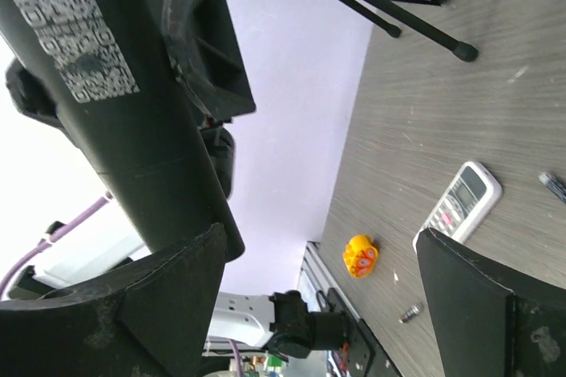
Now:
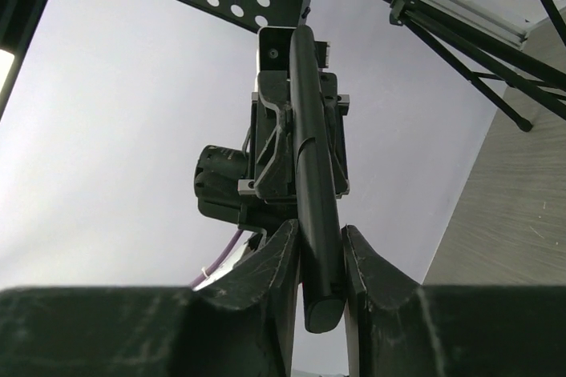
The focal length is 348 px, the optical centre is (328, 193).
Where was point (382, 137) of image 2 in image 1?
[266, 63]
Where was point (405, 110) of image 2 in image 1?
[285, 30]
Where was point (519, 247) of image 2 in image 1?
[396, 153]
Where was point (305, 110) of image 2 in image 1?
moved
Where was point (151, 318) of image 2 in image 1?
on the gripper
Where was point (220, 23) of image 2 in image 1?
out of view
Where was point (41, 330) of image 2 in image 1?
on the gripper
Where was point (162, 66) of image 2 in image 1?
out of view
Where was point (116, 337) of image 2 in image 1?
on the gripper
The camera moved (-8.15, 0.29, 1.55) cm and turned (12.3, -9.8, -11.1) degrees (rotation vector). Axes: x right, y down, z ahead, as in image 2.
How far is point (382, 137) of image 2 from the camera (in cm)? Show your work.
In image 1: (266, 63)
Lens distortion: small
Corrected for the turn = (266, 63) rotated by (-12.3, 9.8, 11.1) degrees = (345, 140)
Parallax in x = 345 - 382 = -37 px
Pixels from centre = 345 - 328 = 17 px
Depth = (focal length * move right - pixels from centre * move ahead) / parallax = (348 * (-8.15) - 17 * 1.55) / (-37) = (-2836.2 - 26.35) / (-37) = -2862.55 / (-37) = 77.4 cm
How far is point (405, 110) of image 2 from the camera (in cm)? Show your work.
In image 1: (285, 30)
Lens distortion: small
Corrected for the turn = (285, 30) rotated by (-12.3, 9.8, 11.1) degrees = (368, 114)
Parallax in x = 368 - 405 = -37 px
Pixels from centre = 368 - 328 = 40 px
Depth = (focal length * move right - pixels from centre * move ahead) / parallax = (348 * (-8.15) - 40 * 1.55) / (-37) = (-2836.2 - 62) / (-37) = -2898.2 / (-37) = 78.3 cm
